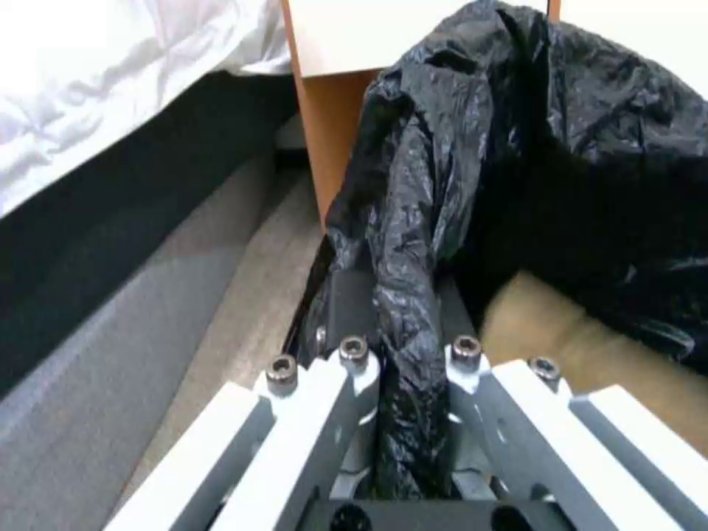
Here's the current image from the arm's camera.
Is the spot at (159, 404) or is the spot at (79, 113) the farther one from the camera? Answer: The spot at (159, 404).
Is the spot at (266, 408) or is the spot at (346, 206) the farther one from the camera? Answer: The spot at (346, 206).
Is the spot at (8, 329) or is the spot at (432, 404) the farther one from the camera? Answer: The spot at (8, 329).
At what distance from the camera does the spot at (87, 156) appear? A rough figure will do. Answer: 36 cm.
